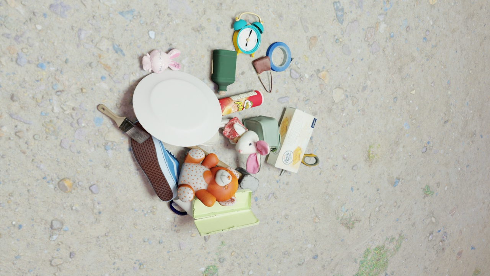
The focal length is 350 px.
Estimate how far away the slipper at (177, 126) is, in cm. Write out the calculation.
Opposite edges: (136, 117), (222, 117)
Actual span across the view: about 24.2 cm
Span in the image = 222 - 136 = 86 px
Distance = focal length * actual span / span in the image = 350 * 24.2 / 86 = 98.5 cm
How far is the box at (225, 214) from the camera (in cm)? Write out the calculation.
Opposite edges: (192, 217), (250, 205)
Actual span across the view: about 17.5 cm
Span in the image = sqrt((250 - 192)^2 + (217 - 205)^2) = 59 px
Distance = focal length * actual span / span in the image = 350 * 17.5 / 59 = 103.8 cm
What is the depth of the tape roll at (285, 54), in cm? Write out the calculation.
Opposite edges: (278, 41), (278, 71)
Actual span across the view: about 9.8 cm
Span in the image = 71 - 41 = 30 px
Distance = focal length * actual span / span in the image = 350 * 9.8 / 30 = 114.3 cm
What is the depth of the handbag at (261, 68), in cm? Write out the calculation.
Opposite edges: (258, 57), (271, 92)
Actual span across the view: about 11.9 cm
Span in the image = sqrt((271 - 258)^2 + (92 - 57)^2) = 37 px
Distance = focal length * actual span / span in the image = 350 * 11.9 / 37 = 112.6 cm
